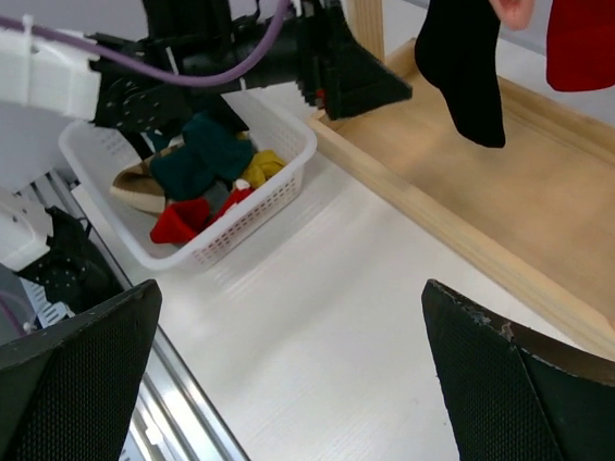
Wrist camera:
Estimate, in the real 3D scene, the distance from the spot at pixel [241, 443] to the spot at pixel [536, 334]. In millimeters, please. The vector from the spot at pixel [241, 443] to the spot at pixel [536, 334] has a length of 432 mm.
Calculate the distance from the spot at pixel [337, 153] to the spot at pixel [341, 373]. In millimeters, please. Straight-line distance, the spot at pixel [337, 153] to the spot at pixel [341, 373]: 298 mm.
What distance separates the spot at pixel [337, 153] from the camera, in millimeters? The spot at pixel [337, 153] has a depth from the camera of 606 mm.
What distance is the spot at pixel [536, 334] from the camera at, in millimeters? Along the camera's viewing axis, the spot at pixel [536, 334] is 100 mm out.
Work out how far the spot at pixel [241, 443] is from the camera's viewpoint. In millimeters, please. Judging by eye, the spot at pixel [241, 443] is 458 mm from the camera.
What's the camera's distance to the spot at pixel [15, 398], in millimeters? The distance from the camera to the spot at pixel [15, 398] is 71 mm.
